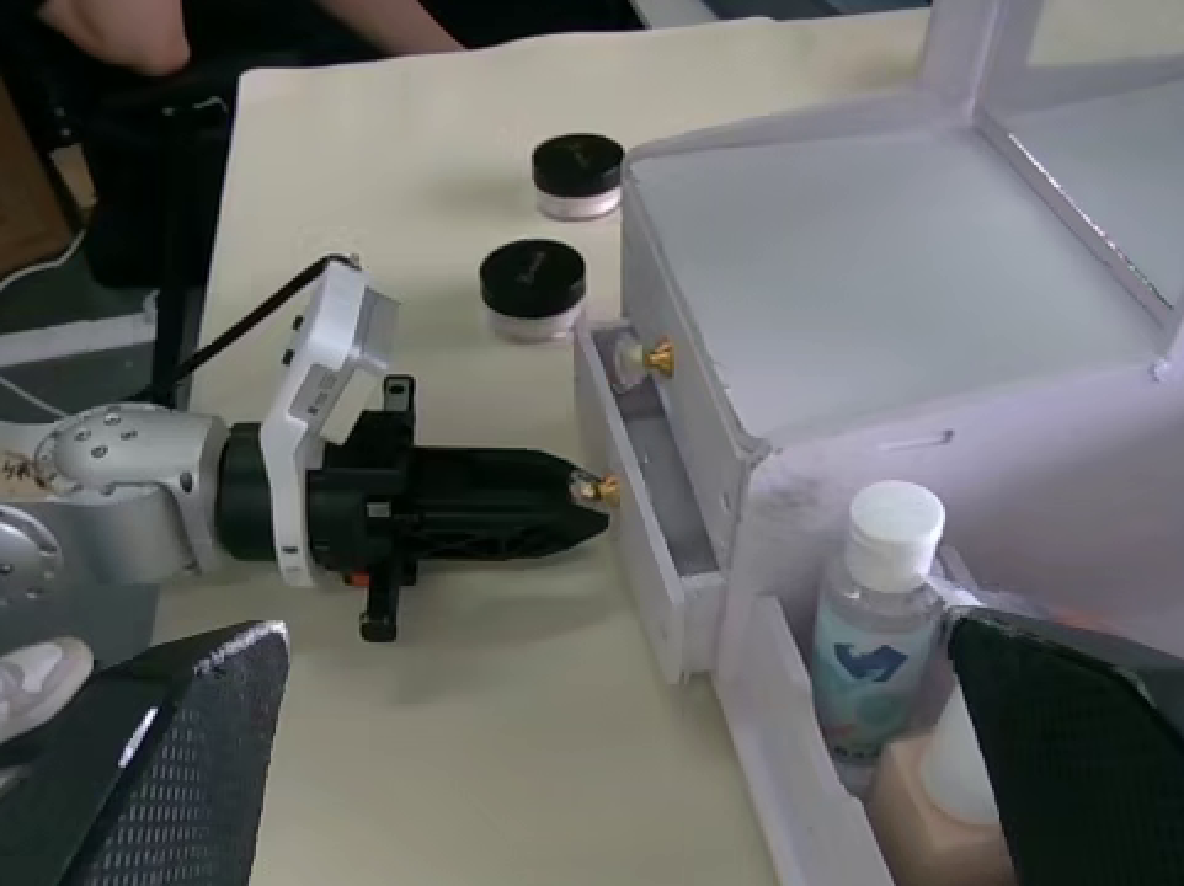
- How wide is the white cap at x=897, y=518 where the fingers would close on it?
- 2.1 cm
- I want to know how far the beige bottle at x=934, y=808 is from the camera.
- 23.8 cm
- What's the distance from my viewpoint to the compact at x=579, y=168?
- 52.8 cm
